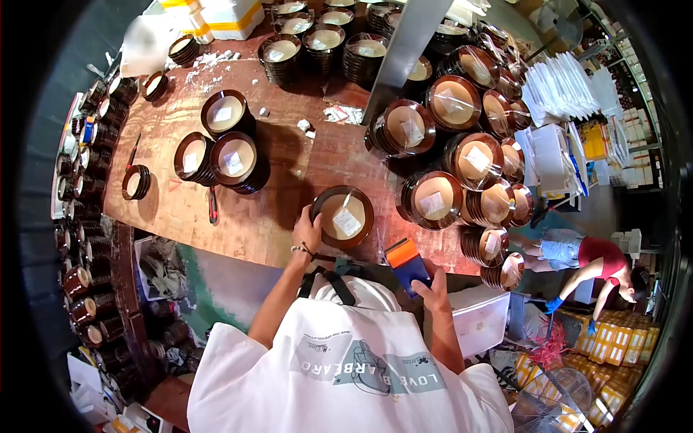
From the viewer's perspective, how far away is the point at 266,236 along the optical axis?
0.799 meters

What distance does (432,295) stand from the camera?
0.413m

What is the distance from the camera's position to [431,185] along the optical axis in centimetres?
59.6

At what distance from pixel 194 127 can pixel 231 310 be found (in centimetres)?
137.0

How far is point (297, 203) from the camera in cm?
78.8

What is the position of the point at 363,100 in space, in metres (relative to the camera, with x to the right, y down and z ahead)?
(0.024, -0.483, 0.818)

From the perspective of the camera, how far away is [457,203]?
586 millimetres

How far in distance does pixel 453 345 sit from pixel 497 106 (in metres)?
0.719

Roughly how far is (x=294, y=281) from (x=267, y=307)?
0.089m

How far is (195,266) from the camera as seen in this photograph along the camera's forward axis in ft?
4.506

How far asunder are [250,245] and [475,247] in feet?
2.791

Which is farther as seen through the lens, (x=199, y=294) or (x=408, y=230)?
(x=199, y=294)

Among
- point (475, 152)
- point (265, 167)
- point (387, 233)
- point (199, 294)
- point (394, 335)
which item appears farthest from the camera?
point (199, 294)

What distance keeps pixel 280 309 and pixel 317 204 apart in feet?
0.936

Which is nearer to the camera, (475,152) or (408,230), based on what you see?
(475,152)

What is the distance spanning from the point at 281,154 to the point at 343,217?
40.4cm

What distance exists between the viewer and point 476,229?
2.400 feet

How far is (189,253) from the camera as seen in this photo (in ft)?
4.554

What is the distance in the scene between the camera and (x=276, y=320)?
0.433m

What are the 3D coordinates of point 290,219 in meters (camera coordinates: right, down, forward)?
(-0.246, 0.003, 0.793)

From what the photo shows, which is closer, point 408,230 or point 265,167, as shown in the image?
point 265,167

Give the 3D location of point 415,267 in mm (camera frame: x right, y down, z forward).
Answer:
(112, 95, 412)

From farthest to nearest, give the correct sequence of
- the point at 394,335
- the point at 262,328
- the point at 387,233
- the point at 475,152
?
the point at 387,233 → the point at 475,152 → the point at 262,328 → the point at 394,335
